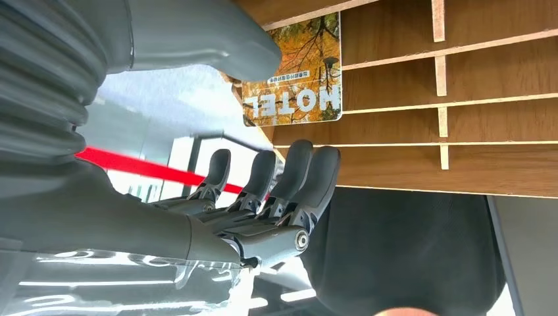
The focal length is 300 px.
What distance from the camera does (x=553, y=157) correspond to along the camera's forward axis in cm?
13.6

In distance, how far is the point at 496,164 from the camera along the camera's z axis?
0.480 feet

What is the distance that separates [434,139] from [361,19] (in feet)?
0.217

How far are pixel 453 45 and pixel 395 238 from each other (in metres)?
0.418

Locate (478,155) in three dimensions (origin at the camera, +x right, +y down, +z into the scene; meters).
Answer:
(0.104, -0.001, 0.152)

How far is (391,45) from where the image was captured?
11.7cm

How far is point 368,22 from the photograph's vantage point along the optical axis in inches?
5.01

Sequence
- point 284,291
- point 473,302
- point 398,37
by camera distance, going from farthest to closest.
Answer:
point 284,291 → point 473,302 → point 398,37

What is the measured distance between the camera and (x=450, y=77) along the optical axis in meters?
0.123

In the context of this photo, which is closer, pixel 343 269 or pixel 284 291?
pixel 343 269

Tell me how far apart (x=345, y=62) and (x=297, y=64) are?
0.075 ft

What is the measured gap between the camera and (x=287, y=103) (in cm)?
14.3

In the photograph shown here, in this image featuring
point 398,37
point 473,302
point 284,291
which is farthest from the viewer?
point 284,291

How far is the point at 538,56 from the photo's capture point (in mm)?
108

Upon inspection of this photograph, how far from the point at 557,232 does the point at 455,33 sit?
0.114 meters

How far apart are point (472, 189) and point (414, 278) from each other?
35.7 centimetres

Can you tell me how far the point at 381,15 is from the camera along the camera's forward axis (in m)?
0.124

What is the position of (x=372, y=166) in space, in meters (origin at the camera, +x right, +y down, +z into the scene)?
(0.057, 0.006, 0.181)

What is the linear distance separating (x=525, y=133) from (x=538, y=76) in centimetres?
2.8

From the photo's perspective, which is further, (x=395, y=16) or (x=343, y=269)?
(x=343, y=269)

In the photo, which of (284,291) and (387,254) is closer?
(387,254)

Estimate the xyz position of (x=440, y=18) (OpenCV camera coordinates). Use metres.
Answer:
(0.055, -0.048, 0.100)

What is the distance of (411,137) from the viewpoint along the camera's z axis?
0.483 ft
